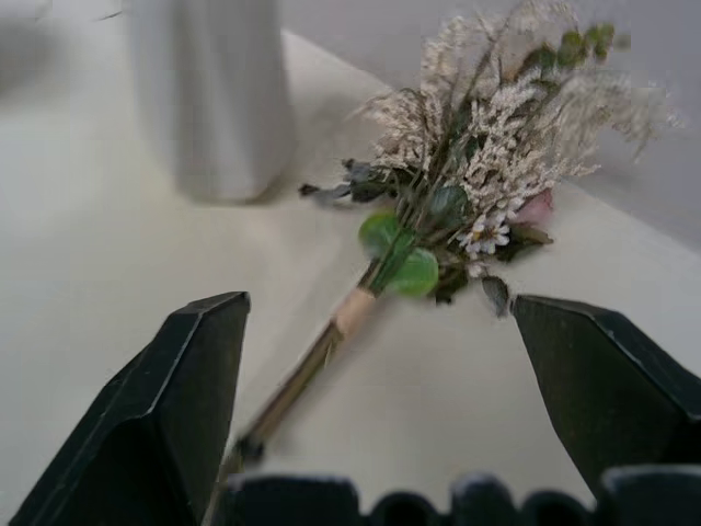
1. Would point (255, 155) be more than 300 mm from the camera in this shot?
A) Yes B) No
B
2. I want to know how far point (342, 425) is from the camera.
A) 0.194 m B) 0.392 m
A
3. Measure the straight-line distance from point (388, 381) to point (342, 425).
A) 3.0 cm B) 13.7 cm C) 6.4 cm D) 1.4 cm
A
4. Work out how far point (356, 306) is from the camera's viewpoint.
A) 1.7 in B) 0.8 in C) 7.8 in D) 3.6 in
C
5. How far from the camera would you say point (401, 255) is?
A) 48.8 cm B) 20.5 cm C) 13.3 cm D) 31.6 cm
B
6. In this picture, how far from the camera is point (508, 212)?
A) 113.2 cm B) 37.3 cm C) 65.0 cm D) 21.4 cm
D
